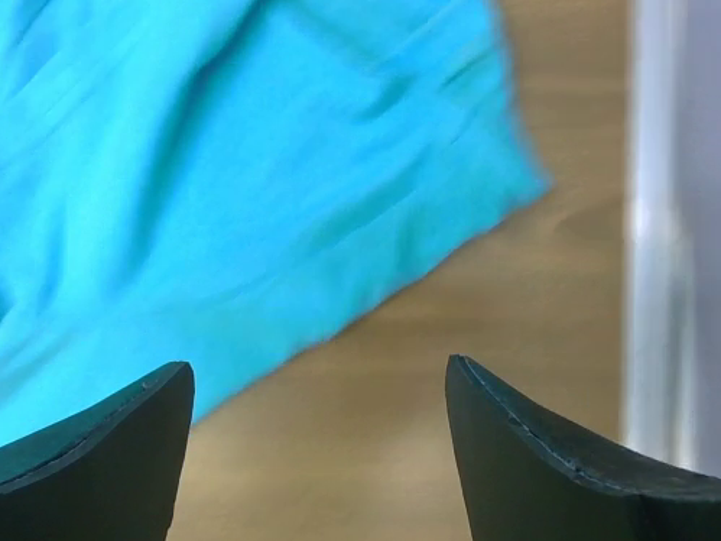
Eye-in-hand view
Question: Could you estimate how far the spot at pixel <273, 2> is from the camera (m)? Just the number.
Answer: 0.234

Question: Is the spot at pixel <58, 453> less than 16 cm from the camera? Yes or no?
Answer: Yes.

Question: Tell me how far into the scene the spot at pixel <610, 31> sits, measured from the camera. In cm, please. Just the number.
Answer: 23.0

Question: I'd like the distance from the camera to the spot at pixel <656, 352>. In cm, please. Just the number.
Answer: 23.3

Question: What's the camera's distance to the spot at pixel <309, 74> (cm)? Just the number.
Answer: 23.5

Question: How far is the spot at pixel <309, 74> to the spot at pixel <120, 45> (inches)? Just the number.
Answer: 3.2

